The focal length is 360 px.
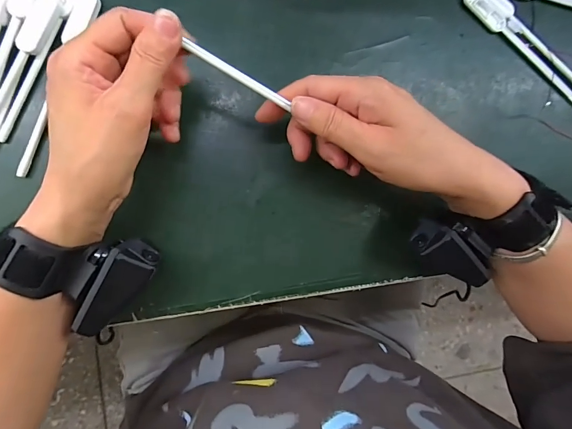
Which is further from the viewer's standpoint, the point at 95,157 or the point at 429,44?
the point at 429,44

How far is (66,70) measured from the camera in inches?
7.50

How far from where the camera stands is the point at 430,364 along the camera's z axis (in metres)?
1.090

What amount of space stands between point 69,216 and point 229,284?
5.08 inches

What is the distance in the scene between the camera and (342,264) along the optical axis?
11.94 inches

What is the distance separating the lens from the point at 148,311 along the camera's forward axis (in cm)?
28.2

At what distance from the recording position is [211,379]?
0.372 meters

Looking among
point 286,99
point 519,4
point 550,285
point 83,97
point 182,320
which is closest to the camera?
point 83,97

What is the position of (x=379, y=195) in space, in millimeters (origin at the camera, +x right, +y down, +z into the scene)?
(78, -16, 300)

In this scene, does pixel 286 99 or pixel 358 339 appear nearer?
pixel 286 99

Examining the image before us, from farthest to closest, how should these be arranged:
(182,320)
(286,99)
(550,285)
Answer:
(182,320) > (550,285) > (286,99)

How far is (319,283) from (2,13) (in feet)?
1.009

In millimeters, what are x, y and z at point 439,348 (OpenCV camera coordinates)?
(445, 385, 1084)

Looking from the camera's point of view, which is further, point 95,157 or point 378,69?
point 378,69

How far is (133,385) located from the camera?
46.7 cm

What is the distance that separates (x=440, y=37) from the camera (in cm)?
30.3

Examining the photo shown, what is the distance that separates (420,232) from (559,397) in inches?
6.07

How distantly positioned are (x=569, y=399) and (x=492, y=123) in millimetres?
215

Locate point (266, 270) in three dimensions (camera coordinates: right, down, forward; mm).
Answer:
(-16, 44, 295)

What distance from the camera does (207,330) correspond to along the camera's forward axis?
44.2cm

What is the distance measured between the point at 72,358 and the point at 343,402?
93.6 cm

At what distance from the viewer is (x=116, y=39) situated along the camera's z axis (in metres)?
0.202

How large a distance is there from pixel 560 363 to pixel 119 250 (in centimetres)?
32.6
